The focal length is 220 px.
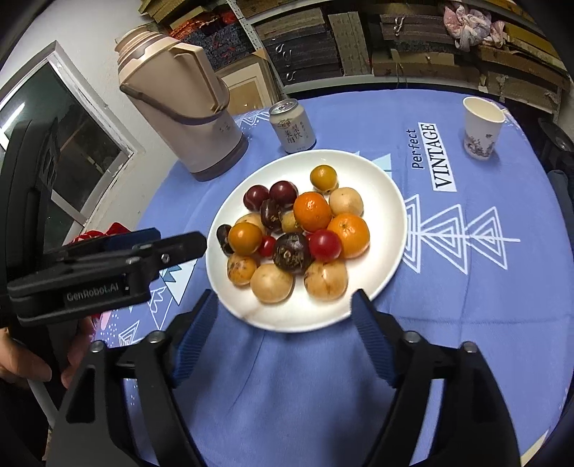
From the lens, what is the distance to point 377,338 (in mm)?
79

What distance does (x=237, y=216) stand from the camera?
330mm

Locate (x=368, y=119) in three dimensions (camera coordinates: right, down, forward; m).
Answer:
(0.165, -0.227, 0.362)

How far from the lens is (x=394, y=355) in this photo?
6.4 cm

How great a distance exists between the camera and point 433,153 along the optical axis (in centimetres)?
26.8

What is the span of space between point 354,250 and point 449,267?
114 mm

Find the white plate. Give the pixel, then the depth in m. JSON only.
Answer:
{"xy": [387, 201], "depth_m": 0.237}

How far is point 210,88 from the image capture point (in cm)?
32.0

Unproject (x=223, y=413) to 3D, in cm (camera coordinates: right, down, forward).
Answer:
(-7.2, 21.3, 19.5)

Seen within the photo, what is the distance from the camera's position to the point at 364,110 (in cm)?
38.1

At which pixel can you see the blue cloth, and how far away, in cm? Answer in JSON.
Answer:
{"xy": [287, 377], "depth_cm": 19.9}

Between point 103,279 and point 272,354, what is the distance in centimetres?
19.5

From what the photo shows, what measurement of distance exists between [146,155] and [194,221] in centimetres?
114.9

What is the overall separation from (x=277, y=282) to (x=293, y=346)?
7.2 cm

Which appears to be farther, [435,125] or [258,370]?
[435,125]

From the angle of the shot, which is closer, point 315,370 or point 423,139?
point 315,370

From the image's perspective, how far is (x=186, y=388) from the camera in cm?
22.7

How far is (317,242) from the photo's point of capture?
0.648 ft

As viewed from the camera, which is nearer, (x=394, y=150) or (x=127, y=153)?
(x=394, y=150)
